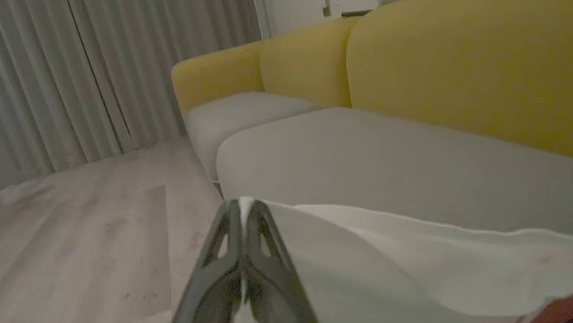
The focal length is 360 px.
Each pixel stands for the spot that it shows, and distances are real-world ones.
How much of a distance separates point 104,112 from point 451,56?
2937 millimetres

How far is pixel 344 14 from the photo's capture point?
1.625 m

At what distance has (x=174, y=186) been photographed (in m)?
1.981

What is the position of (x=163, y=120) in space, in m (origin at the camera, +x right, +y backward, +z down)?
(-1.160, -3.263, -0.384)

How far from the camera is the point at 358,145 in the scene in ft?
2.886

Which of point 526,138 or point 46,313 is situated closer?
point 526,138

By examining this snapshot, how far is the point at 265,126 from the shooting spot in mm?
1309

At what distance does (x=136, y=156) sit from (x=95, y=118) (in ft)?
1.908

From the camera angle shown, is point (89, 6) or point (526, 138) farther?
point (89, 6)

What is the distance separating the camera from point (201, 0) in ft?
10.398

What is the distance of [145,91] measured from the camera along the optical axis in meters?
3.158

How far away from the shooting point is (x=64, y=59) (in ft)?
9.414

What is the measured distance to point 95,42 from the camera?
2932mm

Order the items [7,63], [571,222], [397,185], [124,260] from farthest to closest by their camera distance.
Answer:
[7,63] → [124,260] → [397,185] → [571,222]

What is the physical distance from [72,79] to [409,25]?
288.1 centimetres

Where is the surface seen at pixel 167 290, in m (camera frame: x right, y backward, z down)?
(-0.374, -1.064, 0.407)

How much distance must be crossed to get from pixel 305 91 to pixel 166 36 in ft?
6.160
